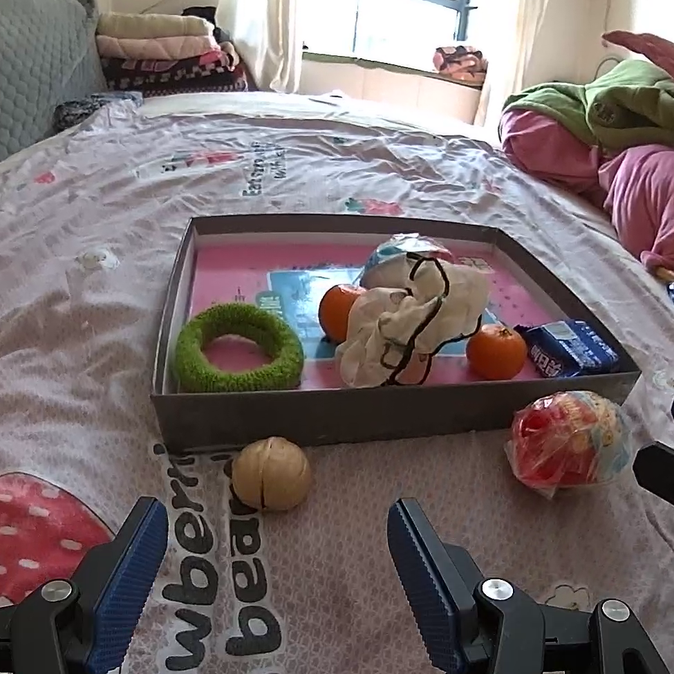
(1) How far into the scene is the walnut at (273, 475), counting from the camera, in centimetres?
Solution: ~16.8 centimetres
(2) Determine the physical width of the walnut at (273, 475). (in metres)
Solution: ~0.033 metres
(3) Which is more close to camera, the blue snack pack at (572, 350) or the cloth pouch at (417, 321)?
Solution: The cloth pouch
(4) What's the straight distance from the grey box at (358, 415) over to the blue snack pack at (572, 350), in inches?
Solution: ~6.2 inches
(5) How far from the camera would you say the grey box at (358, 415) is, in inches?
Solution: ~7.8 inches
